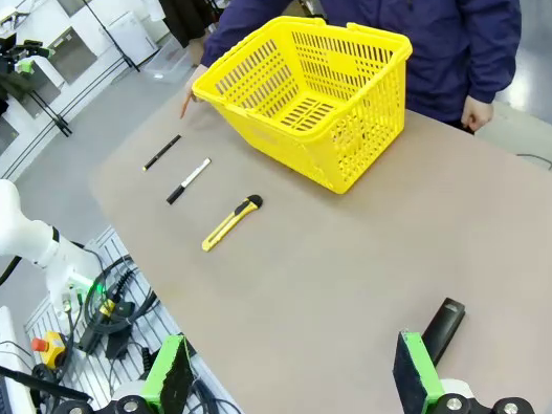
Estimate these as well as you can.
Please report how much more distance separates the camera from pixel 38,9 than from pixel 362,212. (in millimetres) No need to be exact.
Answer: roughly 2377 mm
Please report how much more distance separates the camera from pixel 547,166 than from pixel 416,118. (in millimetres) No need to be exact.
Answer: roughly 748 mm
Please report how much more distance separates the camera from pixel 288,174 than from pixel 371,292. (in millimetres) No need to be exact.
Answer: roughly 205 mm
distance from camera to pixel 551,114 in millimetres? No need to be exact.
Answer: roughly 1576 mm
Using depth, how far is pixel 288,174 from pixel 371,292 in millimetres? No need to be exact.
Answer: roughly 300 mm
Can you measure pixel 547,166 to pixel 38,9 in millimetres? No need to be exact.
Answer: roughly 4408 mm
